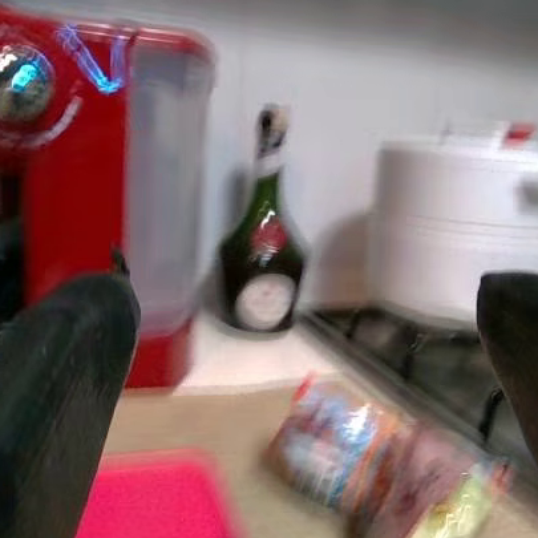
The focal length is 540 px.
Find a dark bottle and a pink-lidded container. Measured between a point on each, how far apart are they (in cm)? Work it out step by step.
Dark bottle: at (262, 257), depth ≈ 56.7 cm
Pink-lidded container: at (156, 502), depth ≈ 20.7 cm
Gap in the image plane ≈ 9.3 cm
Depth gap = 56.7 - 20.7 = 36.0 cm
Distance = sqrt(gap in the image plane^2 + depth gap^2) = sqrt(9.3^2 + 36.0^2) = 37.2 cm
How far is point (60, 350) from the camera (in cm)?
6.6
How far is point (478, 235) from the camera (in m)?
0.495
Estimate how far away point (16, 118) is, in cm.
35.5
